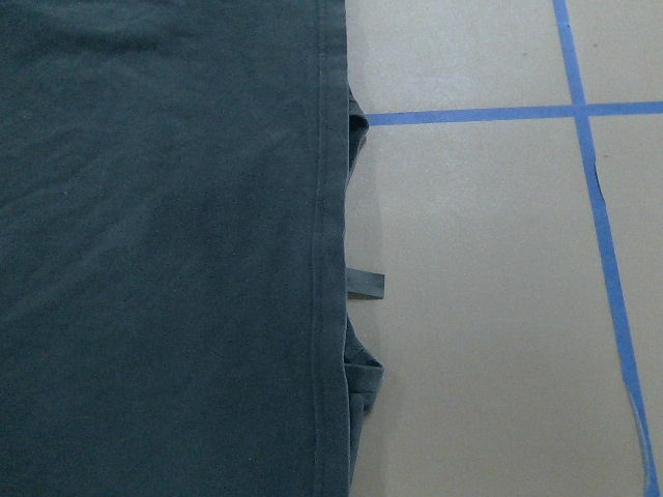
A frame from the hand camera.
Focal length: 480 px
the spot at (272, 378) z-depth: 29.9 cm.
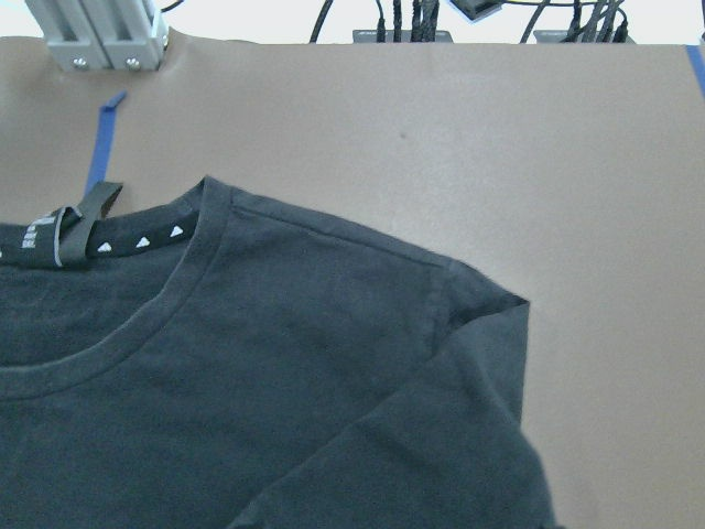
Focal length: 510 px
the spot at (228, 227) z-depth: 28.6 cm.
